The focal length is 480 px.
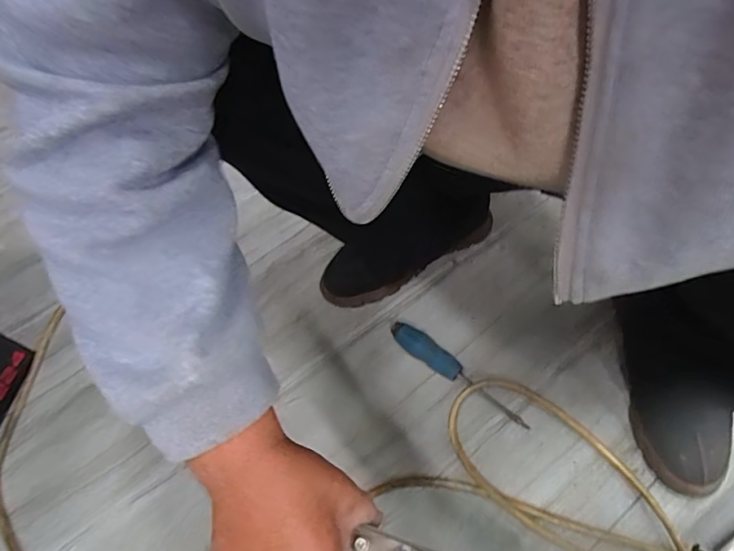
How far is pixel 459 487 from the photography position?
0.50 meters

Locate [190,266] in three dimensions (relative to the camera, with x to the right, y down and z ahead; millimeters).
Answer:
(-92, -4, 260)

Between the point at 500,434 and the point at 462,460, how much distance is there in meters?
0.05

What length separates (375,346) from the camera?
604mm

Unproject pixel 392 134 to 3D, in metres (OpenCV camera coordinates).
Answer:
(0.012, -0.064, 0.217)

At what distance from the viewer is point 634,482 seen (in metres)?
0.49

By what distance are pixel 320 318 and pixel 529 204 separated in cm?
34.1

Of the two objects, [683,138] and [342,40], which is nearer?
[683,138]

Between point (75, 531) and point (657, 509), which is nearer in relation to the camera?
point (657, 509)

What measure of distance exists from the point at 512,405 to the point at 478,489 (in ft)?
0.33

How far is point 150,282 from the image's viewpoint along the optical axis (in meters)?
0.26

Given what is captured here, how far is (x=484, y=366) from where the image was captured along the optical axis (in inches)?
22.25

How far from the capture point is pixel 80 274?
0.815 feet

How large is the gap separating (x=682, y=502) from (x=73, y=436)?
675 mm

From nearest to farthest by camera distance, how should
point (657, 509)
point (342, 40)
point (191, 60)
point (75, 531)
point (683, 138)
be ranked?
point (683, 138), point (342, 40), point (191, 60), point (657, 509), point (75, 531)

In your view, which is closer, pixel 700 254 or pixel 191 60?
pixel 700 254

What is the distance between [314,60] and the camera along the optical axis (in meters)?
0.19

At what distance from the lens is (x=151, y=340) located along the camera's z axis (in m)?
0.26

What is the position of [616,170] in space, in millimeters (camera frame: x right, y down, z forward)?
(99, -41, 185)

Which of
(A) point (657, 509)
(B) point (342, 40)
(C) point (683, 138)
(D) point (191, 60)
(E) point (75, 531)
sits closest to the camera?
(C) point (683, 138)

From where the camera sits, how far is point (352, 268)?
0.65 metres

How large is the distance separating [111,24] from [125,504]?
0.51 m

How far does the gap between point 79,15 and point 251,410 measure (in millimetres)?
201
